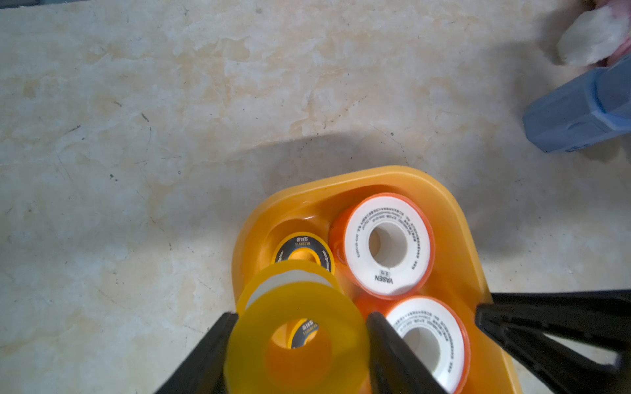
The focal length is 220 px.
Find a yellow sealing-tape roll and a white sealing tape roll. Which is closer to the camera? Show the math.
Yellow sealing-tape roll: pixel (294, 290), depth ≈ 7.9 cm
White sealing tape roll: pixel (380, 235), depth ≈ 18.9 cm
Compare the depths: 7.9 < 18.9
Closer: yellow sealing-tape roll
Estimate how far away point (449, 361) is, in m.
0.154
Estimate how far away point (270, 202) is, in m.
0.148
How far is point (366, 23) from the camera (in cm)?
25.7
